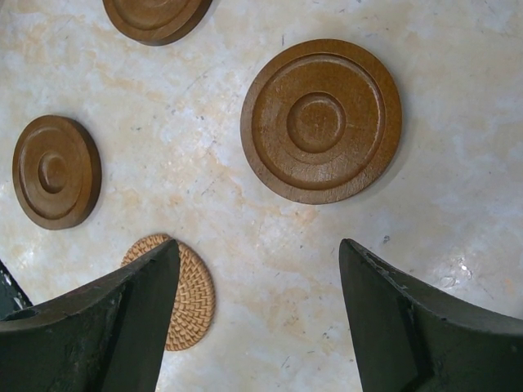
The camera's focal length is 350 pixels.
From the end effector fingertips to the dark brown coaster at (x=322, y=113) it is 13 centimeters.
